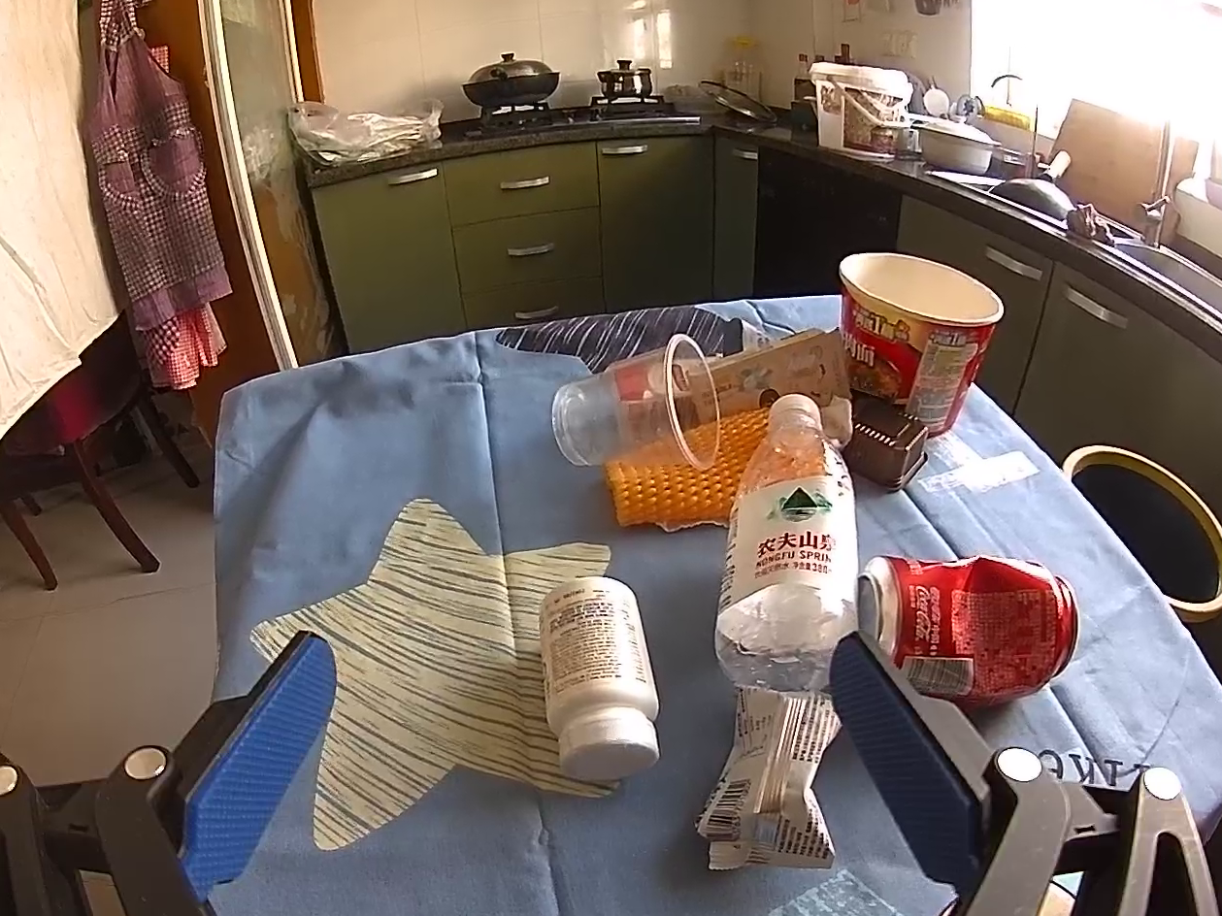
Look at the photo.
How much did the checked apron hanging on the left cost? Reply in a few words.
Can't tell from the photo.
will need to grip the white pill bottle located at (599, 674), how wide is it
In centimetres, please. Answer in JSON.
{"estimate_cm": 4.4}
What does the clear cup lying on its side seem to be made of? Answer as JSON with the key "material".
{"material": "plastic"}
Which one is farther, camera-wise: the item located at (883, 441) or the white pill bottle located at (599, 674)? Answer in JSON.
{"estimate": "item located at (883, 441)"}
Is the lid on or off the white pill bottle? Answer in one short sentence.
The lid is on the white bottle.
